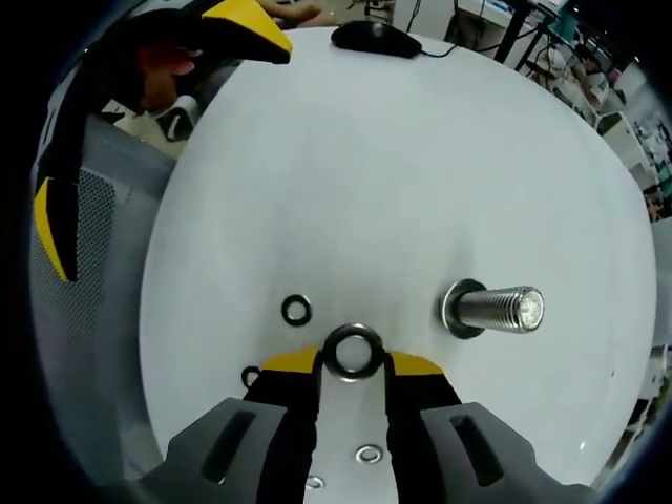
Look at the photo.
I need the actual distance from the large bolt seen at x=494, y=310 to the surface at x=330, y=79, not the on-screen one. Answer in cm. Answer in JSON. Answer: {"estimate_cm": 23.0}
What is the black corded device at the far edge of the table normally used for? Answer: controlling a computer cursor
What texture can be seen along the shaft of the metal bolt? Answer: It has ridged screw threads running around it.
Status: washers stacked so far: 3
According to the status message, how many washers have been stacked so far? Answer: 3 washers
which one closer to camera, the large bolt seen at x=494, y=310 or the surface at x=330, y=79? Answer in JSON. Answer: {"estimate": "large bolt seen at x=494, y=310"}
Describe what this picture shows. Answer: A gripper with yellow-tipped fingers holds a metal ring above a white table, where a threaded bolt, several smaller rings and a black computer mouse can be seen.
